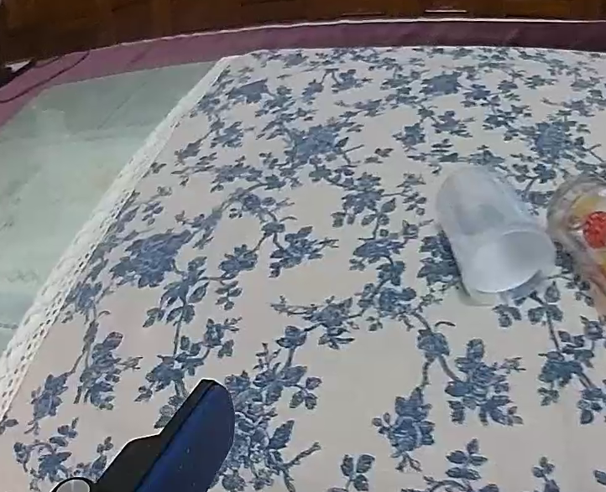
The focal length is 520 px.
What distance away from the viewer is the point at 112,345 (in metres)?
0.333

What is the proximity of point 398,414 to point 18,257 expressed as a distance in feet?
1.244

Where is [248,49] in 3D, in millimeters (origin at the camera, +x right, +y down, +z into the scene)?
(-147, -460, 1166)

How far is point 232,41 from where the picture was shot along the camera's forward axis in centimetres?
123.4

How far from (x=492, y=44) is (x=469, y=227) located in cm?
87.9

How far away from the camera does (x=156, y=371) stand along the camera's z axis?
31.0cm

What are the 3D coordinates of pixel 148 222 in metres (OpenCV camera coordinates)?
(-0.137, -0.019, 0.438)

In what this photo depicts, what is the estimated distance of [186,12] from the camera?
139.1 centimetres

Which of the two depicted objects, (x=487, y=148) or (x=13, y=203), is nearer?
(x=487, y=148)

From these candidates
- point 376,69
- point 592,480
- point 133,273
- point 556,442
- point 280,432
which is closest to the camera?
point 592,480

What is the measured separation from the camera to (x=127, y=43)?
142.2cm

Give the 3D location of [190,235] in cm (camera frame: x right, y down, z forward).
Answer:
(-9.2, -0.8, 41.3)

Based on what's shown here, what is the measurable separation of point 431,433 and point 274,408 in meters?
0.087

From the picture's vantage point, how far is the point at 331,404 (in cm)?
27.3

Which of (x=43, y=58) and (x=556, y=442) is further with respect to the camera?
(x=43, y=58)

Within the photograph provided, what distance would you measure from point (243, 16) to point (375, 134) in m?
1.042

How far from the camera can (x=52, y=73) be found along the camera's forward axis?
133.5cm

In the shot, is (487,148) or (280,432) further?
(487,148)

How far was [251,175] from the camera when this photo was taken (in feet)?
1.528

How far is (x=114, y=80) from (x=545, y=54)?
0.668m

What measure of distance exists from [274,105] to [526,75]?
0.318m

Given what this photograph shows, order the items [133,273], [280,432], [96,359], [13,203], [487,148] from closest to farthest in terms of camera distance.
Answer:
[280,432] < [96,359] < [133,273] < [487,148] < [13,203]

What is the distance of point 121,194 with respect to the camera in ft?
1.585
